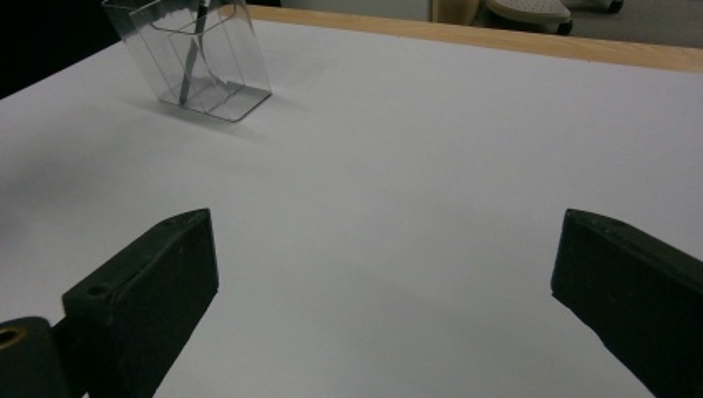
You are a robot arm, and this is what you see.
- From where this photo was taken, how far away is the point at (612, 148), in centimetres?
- Looks like 26.0 centimetres.
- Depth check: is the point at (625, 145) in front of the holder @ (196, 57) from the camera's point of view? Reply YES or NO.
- YES.
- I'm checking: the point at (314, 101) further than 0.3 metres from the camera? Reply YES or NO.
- YES.
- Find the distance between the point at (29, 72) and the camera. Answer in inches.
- It's 29.1 inches away.
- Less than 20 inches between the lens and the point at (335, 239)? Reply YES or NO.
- YES.
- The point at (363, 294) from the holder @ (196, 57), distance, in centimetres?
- Estimated: 24.0 centimetres.
